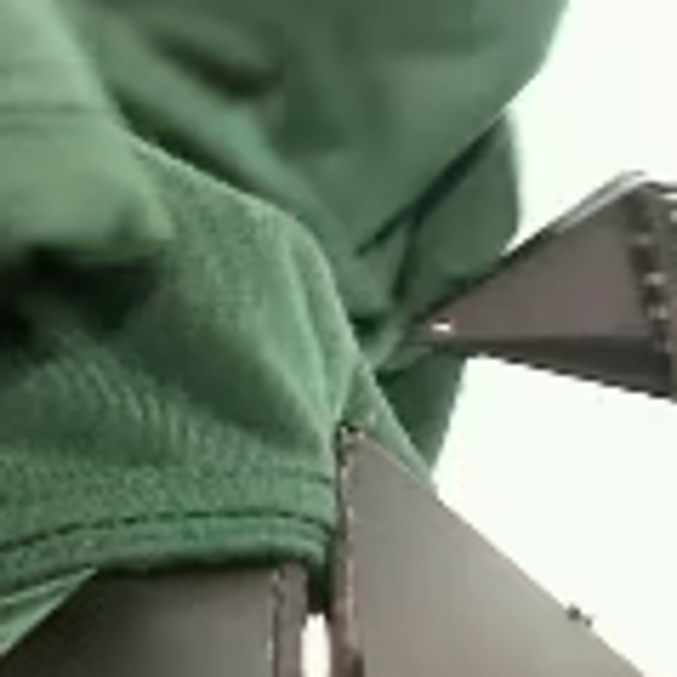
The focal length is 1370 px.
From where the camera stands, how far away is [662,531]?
54.6 centimetres

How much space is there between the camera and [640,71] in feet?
1.720

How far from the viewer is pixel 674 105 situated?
0.540 meters

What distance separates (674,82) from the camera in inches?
21.28

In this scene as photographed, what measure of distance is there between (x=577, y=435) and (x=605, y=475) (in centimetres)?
2.5

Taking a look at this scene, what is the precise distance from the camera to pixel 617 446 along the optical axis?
522 mm

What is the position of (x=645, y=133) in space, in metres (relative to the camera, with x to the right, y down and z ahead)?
(0.119, -0.079, 0.525)

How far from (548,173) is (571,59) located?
46 mm

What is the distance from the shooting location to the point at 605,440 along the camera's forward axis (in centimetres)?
51.8

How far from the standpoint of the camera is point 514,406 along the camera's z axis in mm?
478

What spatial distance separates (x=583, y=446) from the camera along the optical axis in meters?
0.507

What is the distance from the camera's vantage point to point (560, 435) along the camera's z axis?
1.632 ft

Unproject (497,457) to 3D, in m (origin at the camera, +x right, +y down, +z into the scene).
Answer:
(0.055, 0.041, 0.472)

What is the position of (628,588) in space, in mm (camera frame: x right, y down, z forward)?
(111, 96, 531)
